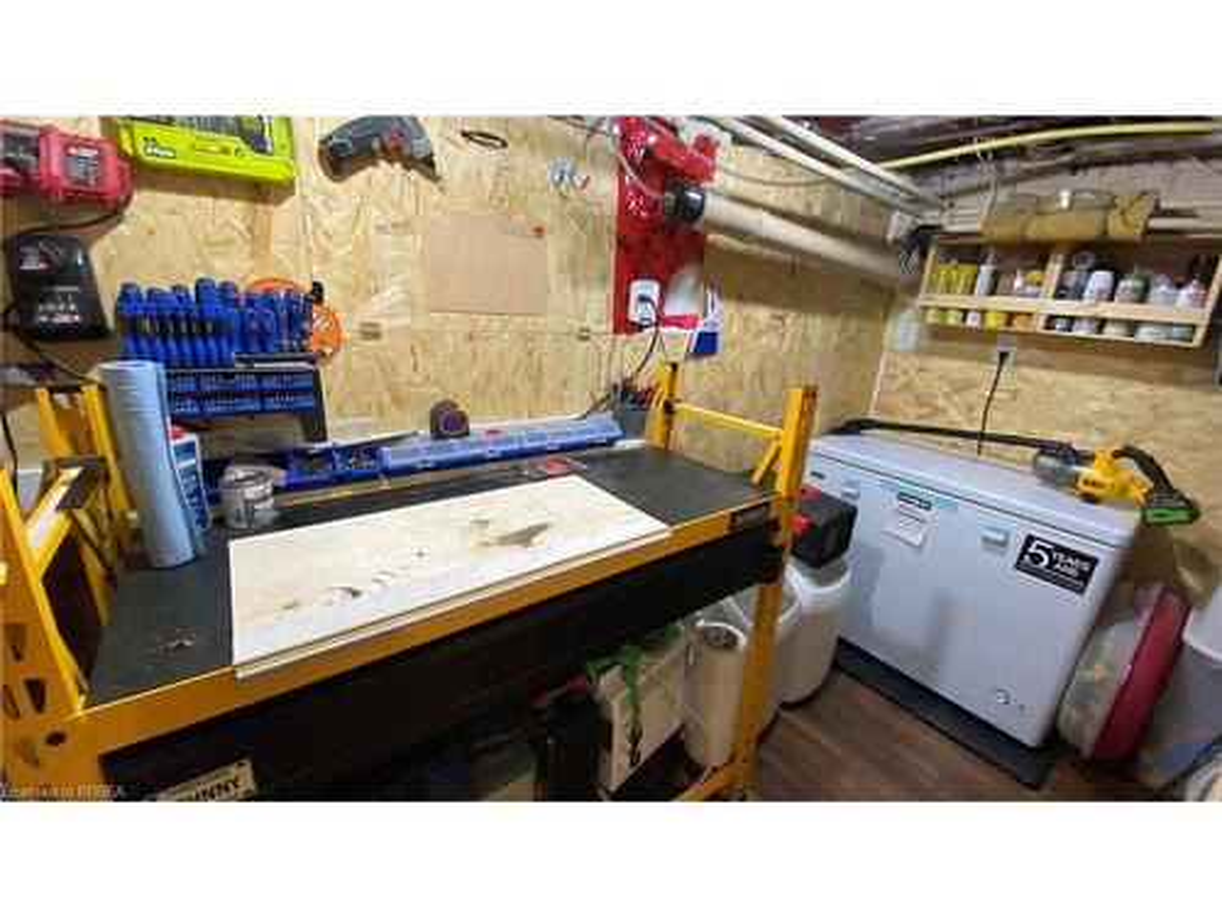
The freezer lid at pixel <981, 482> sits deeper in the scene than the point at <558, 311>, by 23.4 cm.
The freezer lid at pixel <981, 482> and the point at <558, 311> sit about 118.6 cm from each other.
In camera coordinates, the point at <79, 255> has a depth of 83.9 cm.
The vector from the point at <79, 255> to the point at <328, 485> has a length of 47.4 cm.
